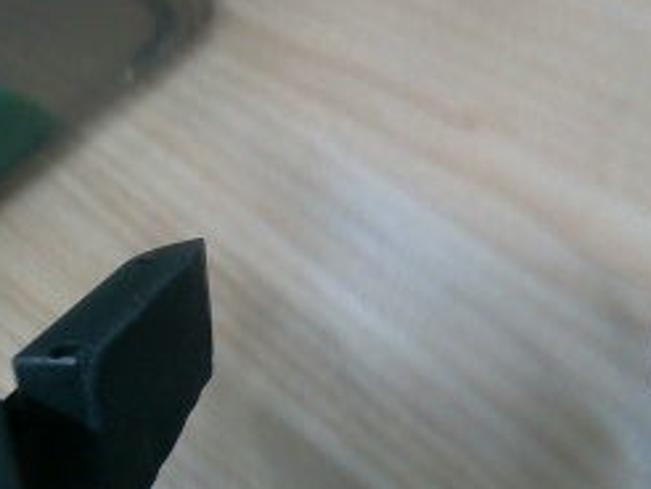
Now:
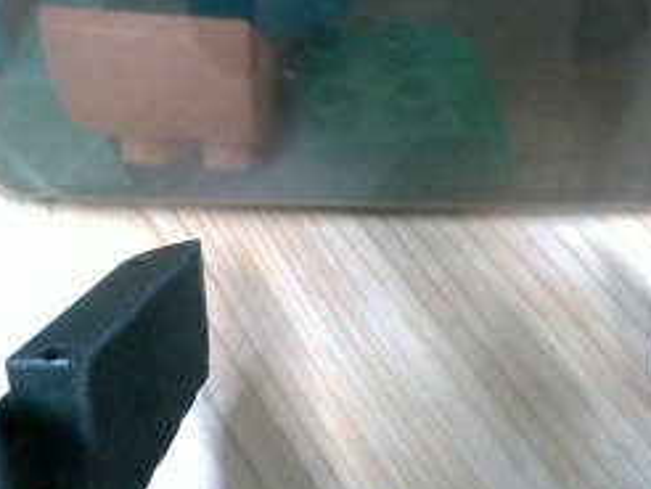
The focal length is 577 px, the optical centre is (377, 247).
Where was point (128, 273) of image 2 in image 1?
on the gripper
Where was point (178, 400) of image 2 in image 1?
on the gripper
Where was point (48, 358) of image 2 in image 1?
on the gripper
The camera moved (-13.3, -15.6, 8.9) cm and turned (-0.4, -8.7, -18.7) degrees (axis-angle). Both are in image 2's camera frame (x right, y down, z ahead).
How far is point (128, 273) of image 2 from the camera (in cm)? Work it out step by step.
Match in image 1: it moves with the camera, so can't triangulate
Depth ≈ 7.9 cm
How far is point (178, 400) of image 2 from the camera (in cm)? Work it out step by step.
Match in image 1: it moves with the camera, so can't triangulate
Depth ≈ 8.0 cm
